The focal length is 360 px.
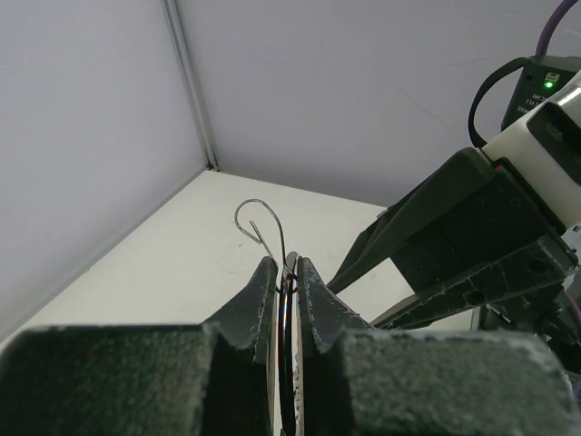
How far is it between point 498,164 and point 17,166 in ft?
2.309

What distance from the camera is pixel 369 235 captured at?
0.243 meters

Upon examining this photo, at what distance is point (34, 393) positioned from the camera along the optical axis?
31 mm

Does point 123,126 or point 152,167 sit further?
point 152,167

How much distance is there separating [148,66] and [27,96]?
0.873 feet

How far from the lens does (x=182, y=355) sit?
3.6 centimetres

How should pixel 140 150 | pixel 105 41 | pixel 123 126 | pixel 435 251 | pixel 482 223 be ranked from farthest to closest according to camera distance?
1. pixel 140 150
2. pixel 123 126
3. pixel 105 41
4. pixel 435 251
5. pixel 482 223

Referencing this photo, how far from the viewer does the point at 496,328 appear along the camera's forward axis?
18.96 inches

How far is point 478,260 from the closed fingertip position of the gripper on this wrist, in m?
0.120

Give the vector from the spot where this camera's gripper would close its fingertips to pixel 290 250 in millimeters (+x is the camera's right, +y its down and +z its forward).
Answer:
(-2, 39, 558)

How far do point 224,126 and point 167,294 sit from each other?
1.560 feet

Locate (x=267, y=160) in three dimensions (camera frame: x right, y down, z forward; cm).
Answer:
(-6.1, -15.9, 92.8)

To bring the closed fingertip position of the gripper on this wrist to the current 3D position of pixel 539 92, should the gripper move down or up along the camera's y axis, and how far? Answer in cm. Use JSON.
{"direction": "up", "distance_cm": 9.9}

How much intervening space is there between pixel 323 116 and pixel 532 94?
1.879 feet

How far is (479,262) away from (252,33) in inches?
27.33

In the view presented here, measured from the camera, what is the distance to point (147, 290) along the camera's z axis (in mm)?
664

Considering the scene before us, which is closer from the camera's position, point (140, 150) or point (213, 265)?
point (213, 265)

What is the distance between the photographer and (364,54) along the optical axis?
65.0cm

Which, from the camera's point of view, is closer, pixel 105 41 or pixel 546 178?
pixel 546 178

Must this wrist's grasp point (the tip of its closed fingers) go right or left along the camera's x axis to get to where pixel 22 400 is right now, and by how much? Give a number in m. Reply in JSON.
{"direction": "left", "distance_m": 0.024}

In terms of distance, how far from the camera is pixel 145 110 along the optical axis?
799 millimetres

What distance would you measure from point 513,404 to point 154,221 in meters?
0.863

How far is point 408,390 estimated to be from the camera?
3.1 cm

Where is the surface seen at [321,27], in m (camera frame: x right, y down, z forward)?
(0.057, -0.359, 0.655)

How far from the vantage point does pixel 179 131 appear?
907 millimetres

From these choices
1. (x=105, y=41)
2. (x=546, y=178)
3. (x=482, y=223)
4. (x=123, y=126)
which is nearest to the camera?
(x=546, y=178)

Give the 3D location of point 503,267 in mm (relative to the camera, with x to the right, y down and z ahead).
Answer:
(109, 23, 180)
